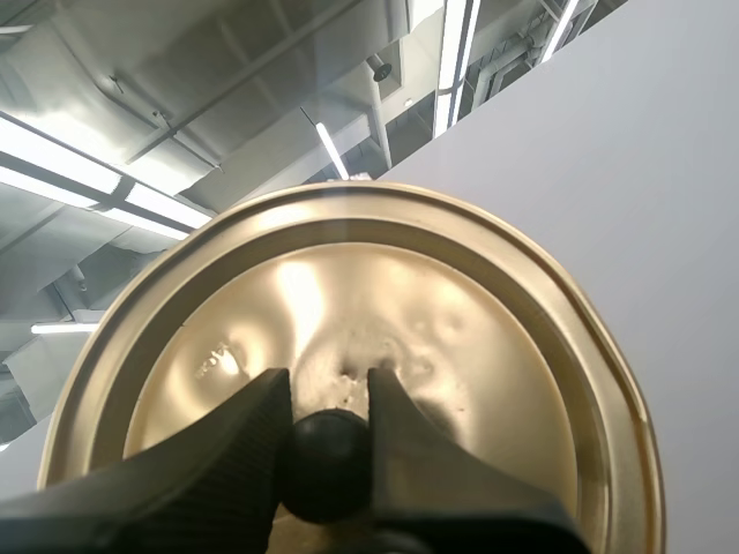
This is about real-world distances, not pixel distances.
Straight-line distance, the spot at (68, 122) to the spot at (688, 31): 2.0 m.
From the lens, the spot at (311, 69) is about 2.1 m away.
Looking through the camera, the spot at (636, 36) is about 0.5 m away.
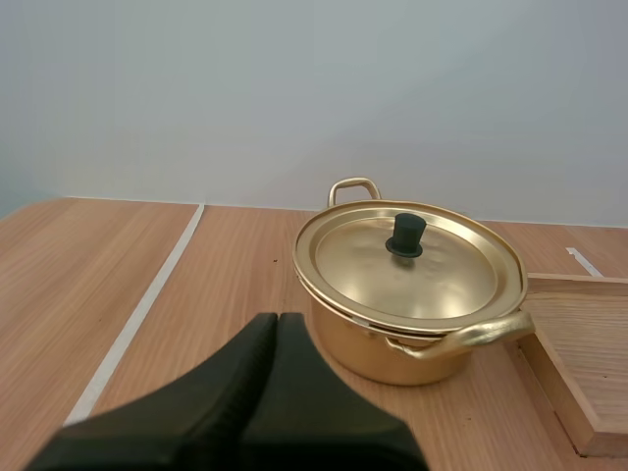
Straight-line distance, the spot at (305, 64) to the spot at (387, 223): 0.2 m.
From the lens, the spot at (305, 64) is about 0.4 m away.
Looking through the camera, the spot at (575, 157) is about 0.5 m away.
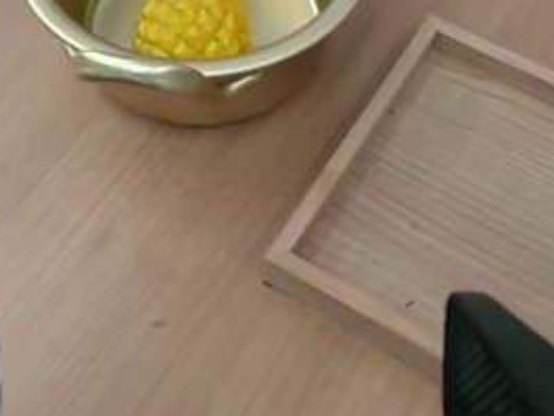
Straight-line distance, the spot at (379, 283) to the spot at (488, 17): 0.2 m.
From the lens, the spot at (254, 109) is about 0.4 m away.
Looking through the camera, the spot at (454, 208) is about 0.4 m away.
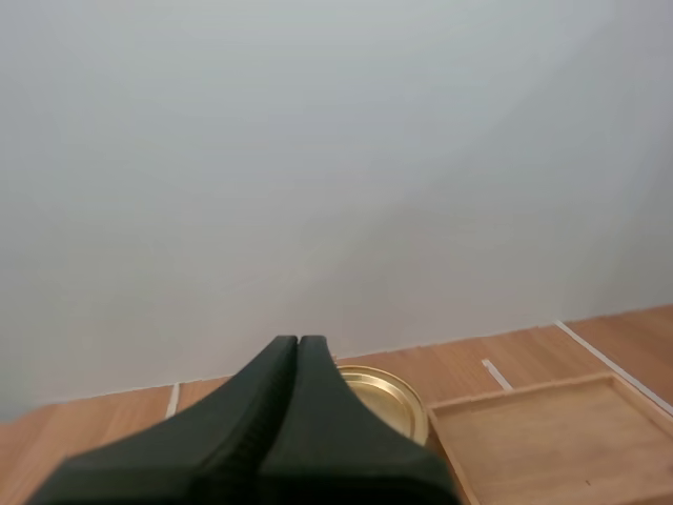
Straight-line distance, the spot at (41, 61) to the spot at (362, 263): 0.4 m.
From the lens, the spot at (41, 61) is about 0.4 m away.
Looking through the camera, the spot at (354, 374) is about 0.5 m away.
